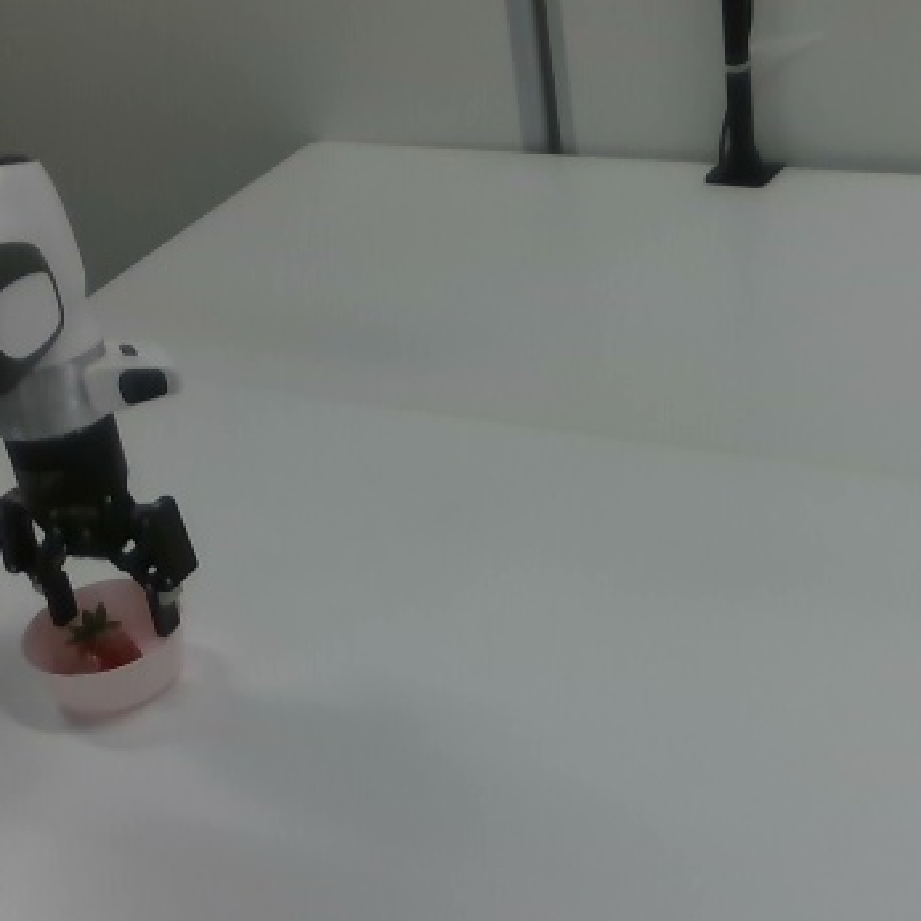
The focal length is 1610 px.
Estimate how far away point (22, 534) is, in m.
1.170
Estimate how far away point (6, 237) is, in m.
0.993
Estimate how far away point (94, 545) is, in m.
1.125
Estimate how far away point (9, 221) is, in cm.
99.8
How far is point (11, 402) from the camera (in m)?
1.055
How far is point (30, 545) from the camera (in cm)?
118.8
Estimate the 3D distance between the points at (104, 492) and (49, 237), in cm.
18.0
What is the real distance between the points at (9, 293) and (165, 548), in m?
0.224
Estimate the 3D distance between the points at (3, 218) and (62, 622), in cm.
32.9
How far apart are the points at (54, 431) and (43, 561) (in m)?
0.130
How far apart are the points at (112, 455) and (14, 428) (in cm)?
7.1
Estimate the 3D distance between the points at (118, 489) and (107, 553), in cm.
4.7
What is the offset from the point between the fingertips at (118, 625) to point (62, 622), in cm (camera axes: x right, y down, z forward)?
-4.3, -0.1, 0.9
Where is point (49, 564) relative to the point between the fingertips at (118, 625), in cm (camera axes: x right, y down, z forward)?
-4.3, -4.6, -2.8
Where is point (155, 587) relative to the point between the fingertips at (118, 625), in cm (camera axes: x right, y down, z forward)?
3.8, -3.0, -5.1
